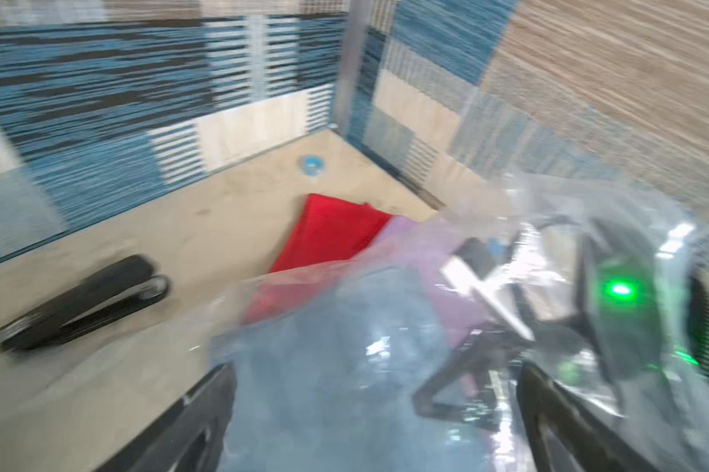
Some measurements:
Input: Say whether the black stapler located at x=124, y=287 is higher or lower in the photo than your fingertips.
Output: The black stapler located at x=124, y=287 is higher in the photo.
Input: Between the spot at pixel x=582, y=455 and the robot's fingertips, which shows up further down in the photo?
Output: In the photo, the spot at pixel x=582, y=455 appears further down.
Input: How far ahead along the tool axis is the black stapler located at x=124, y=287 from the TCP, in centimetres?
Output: 21 centimetres forward.
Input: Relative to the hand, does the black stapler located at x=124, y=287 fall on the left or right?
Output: From what I can see, left.
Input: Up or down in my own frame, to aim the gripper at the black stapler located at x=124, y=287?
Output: Shift down.
